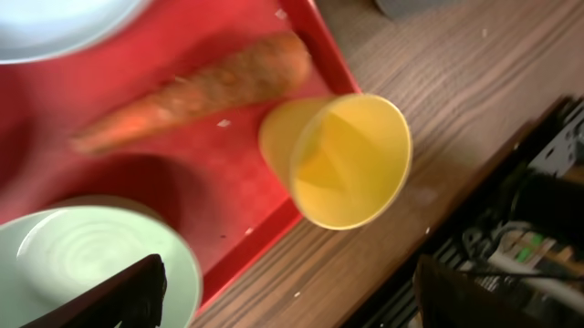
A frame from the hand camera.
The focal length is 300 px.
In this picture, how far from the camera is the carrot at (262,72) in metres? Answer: Around 0.174 m.
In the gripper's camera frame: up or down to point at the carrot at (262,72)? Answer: Up.
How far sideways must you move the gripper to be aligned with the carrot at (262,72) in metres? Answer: Left: 0.017 m.
